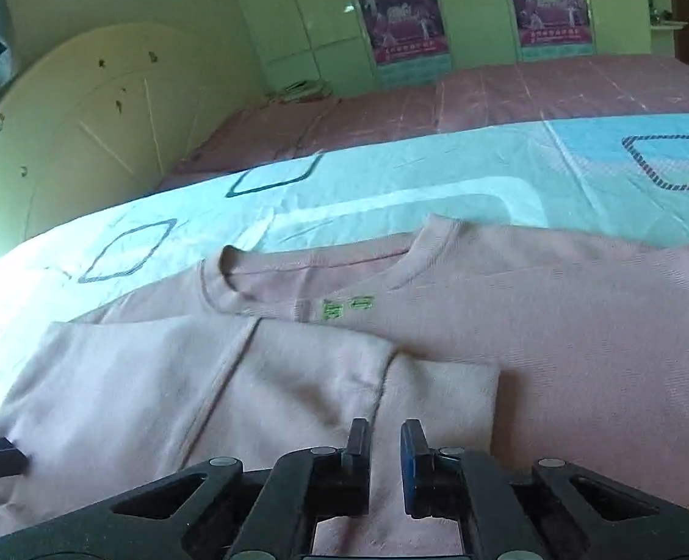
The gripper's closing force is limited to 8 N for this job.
### What distance separates the surface at (464, 29) from the camera?
200.1 centimeters.

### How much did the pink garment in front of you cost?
I can't tell its price from the photo.

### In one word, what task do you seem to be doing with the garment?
Folding

### What's the camera depth reading for the spot at pixel (435, 400)?
19.8 centimeters.

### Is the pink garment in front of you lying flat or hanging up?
Lying flat

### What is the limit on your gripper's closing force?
8 N

